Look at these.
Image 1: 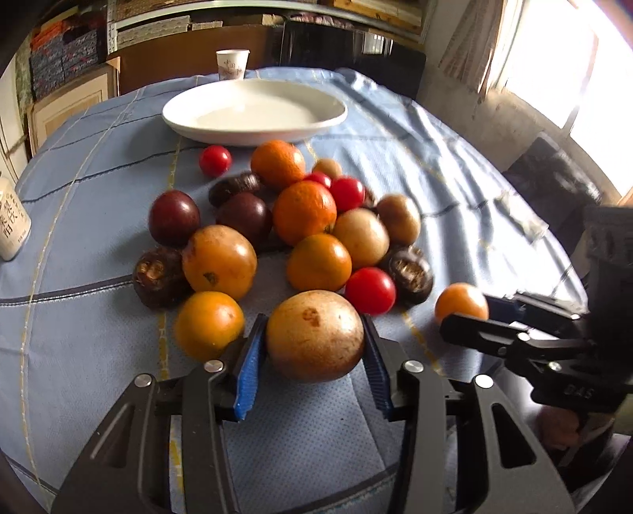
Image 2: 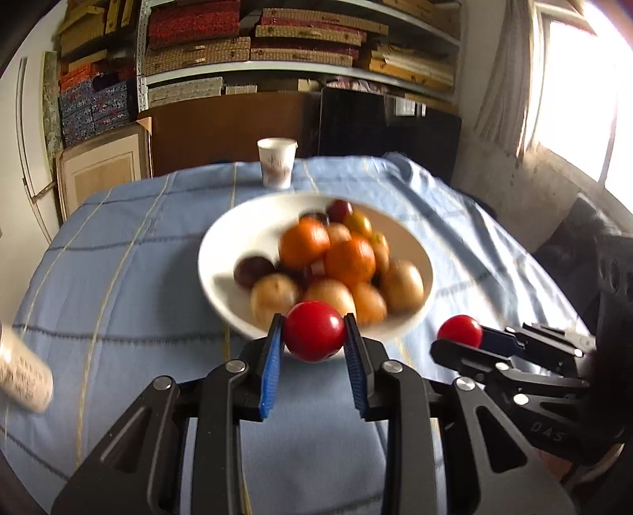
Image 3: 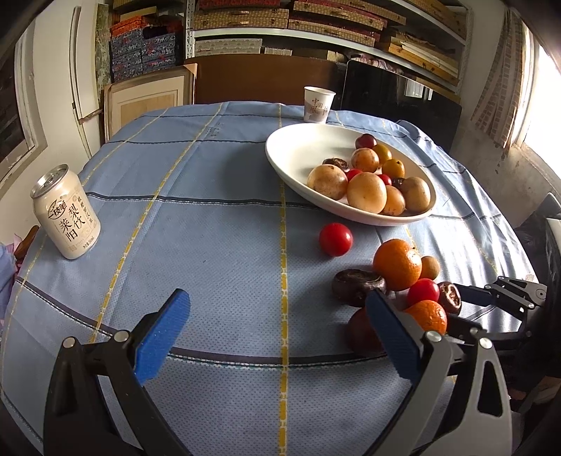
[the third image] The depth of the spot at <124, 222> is 205 mm.
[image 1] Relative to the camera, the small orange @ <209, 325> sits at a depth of 104 mm.
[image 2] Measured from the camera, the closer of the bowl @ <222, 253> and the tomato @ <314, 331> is the tomato.
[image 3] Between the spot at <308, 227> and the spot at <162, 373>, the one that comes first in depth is the spot at <162, 373>.
